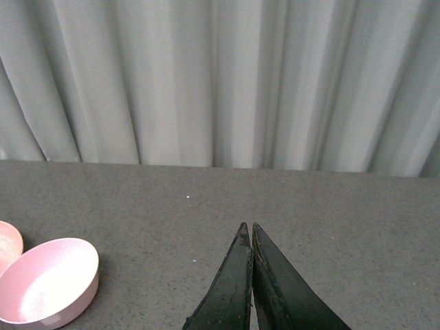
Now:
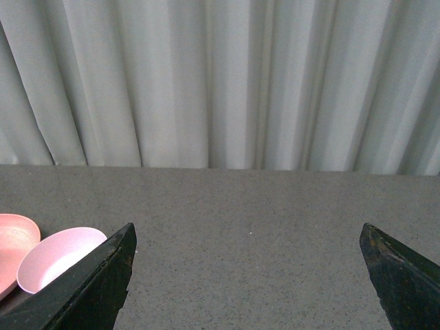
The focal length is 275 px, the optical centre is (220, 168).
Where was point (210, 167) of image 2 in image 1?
[213, 165]
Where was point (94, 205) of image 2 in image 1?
[86, 209]
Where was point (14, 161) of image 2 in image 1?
[2, 157]
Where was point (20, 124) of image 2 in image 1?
[7, 117]
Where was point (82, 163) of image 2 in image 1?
[76, 160]
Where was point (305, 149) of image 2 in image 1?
[318, 147]
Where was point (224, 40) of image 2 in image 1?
[232, 25]
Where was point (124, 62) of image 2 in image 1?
[120, 49]
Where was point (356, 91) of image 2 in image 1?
[379, 85]
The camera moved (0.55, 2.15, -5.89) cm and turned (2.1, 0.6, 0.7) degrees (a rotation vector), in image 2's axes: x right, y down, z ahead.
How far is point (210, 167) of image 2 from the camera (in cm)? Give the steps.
Match in image 1: (213, 165)
Lens distortion: small
Corrected for the turn = (213, 165) rotated by (-2.1, -0.6, -0.7) degrees = (210, 175)
Shift in y = 175 - 167 = 8 px, too small to triangulate
Depth: about 73.9 cm
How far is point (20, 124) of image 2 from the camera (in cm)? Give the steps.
Match in image 1: (7, 117)
Lens distortion: small
Corrected for the turn = (7, 117) rotated by (-2.1, -0.6, -0.7) degrees = (3, 130)
Shift in x = 3 - 20 = -17 px
Pixels from centre = 3 - 220 = -217 px
Depth = (focal length * move right - pixels from centre * move ahead) / shift = (275 * 0.55 - (-217) * (-5.89)) / (-17) = (151.25 - 1278.13) / (-17) = -1126.88 / (-17) = 66.3 cm
